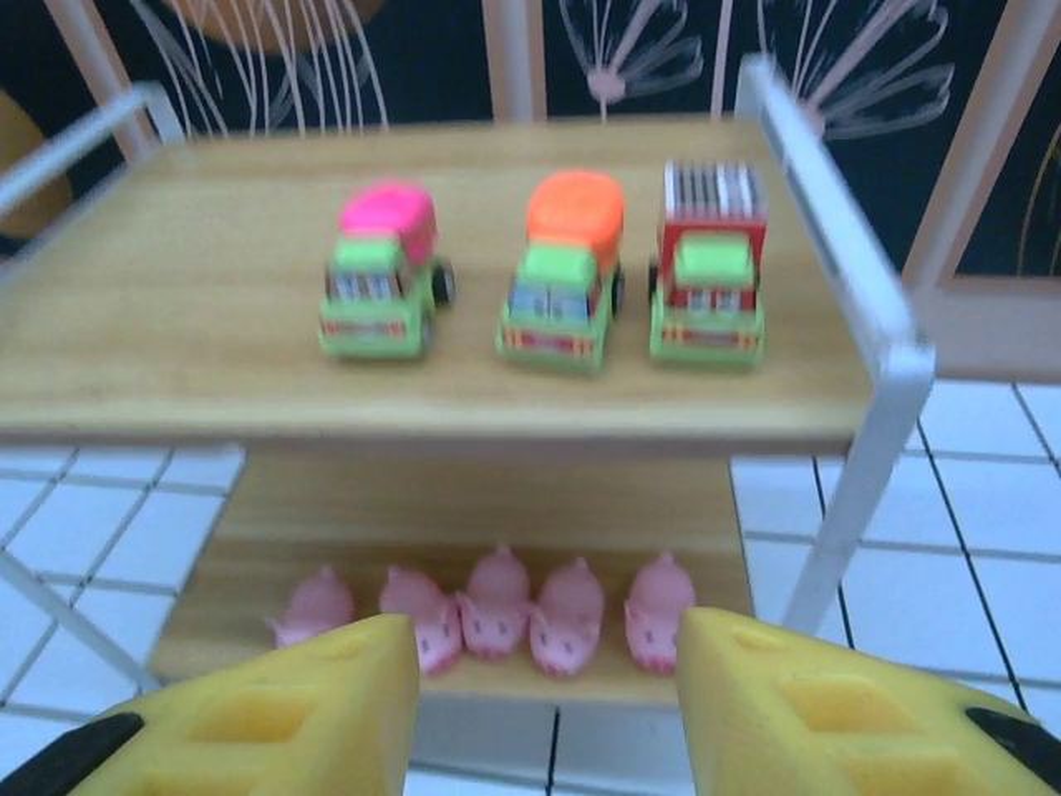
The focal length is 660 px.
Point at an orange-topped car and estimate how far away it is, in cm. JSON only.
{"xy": [566, 297], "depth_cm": 16.8}
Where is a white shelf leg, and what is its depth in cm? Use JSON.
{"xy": [904, 382], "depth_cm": 14.3}
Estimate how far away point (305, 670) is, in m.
0.07
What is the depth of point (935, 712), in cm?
6.1
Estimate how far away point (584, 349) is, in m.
0.17
